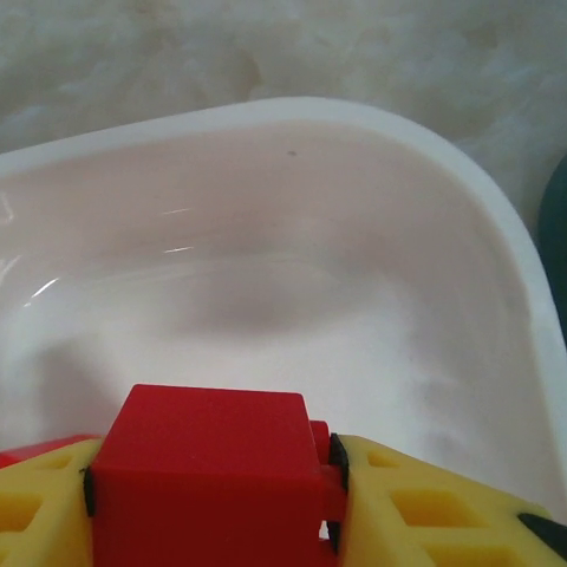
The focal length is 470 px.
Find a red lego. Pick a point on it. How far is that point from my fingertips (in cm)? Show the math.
Where the fingertips would meet: pixel (218, 464), depth ≈ 9.3 cm
Red lego: pixel (206, 474), depth ≈ 7.6 cm
Forward = object depth - fingertip depth = 7.6 - 9.3 = -1.7 cm
Right of the fingertips ≈ -0.2 cm
Down from the fingertips ≈ -0.5 cm
Total distance = √(forward² + right² + down²) = √((-1.7)² + (-0.2)² + (-0.5)²) = 1.8 cm
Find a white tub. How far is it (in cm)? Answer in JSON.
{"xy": [193, 124], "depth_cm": 10.0}
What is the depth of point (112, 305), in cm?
16.0
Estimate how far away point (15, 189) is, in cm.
11.2
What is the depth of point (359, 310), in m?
0.147
